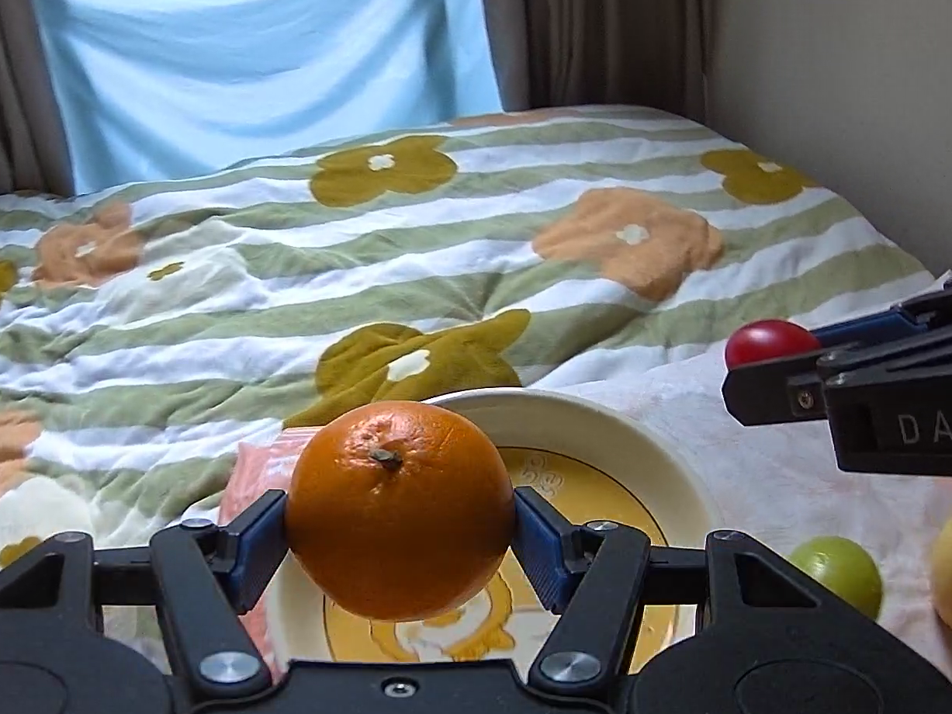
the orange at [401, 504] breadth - 5.2 cm
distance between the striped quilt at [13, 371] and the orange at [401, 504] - 87.0 cm
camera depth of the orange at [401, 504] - 12.1 cm
